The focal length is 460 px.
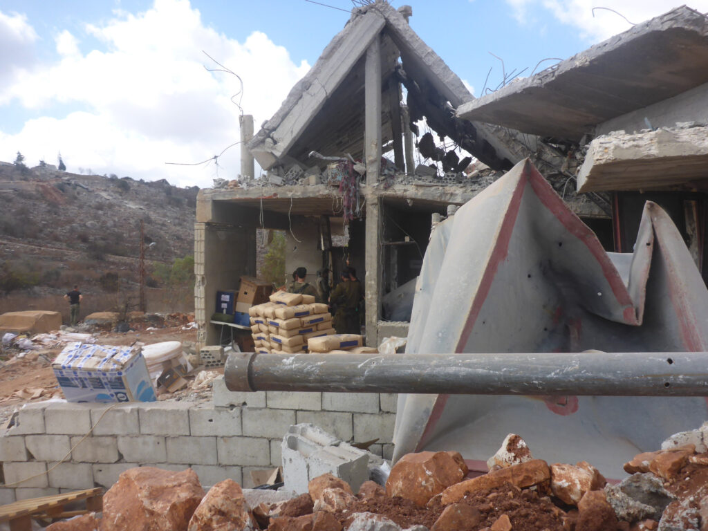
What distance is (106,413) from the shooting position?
4.84m

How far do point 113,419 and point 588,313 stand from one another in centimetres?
469

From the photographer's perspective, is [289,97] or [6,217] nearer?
[289,97]

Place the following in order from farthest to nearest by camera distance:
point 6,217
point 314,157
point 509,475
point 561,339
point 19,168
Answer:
1. point 19,168
2. point 6,217
3. point 314,157
4. point 561,339
5. point 509,475

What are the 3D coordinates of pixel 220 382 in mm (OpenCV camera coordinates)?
(-1381, 1216, 4727)

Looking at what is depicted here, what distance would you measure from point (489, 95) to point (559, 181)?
2321mm

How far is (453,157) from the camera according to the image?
31.8ft

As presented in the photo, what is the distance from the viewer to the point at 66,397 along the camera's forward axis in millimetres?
5000

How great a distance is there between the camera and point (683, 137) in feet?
12.4

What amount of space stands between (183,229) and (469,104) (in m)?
31.7

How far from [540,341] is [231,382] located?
2.08 m

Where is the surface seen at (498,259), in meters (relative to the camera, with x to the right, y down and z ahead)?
(0.76, -0.03, 2.40)

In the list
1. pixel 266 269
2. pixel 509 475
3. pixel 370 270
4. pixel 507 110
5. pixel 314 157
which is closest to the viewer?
pixel 509 475

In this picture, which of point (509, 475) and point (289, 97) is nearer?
point (509, 475)

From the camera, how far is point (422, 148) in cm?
945

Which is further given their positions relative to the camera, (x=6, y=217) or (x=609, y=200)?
(x=6, y=217)

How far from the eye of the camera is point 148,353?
22.1 ft

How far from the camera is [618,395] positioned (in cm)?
105

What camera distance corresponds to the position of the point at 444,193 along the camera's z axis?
712 centimetres

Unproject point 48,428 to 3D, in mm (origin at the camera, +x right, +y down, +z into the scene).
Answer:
(-3321, 1772, 4957)

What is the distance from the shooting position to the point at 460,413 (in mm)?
2320

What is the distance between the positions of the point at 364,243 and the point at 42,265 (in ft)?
61.6

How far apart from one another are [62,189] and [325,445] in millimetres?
36733
